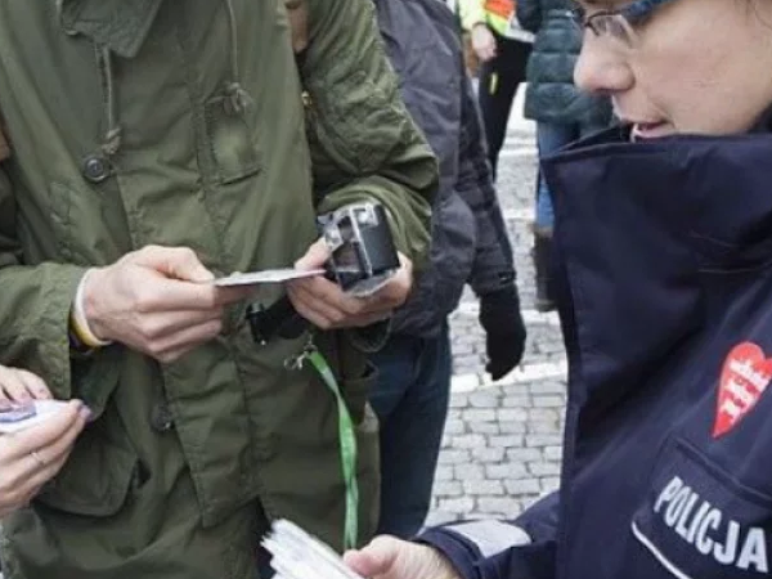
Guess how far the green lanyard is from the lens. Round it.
1.6 meters
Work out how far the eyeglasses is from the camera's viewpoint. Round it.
1.1 meters
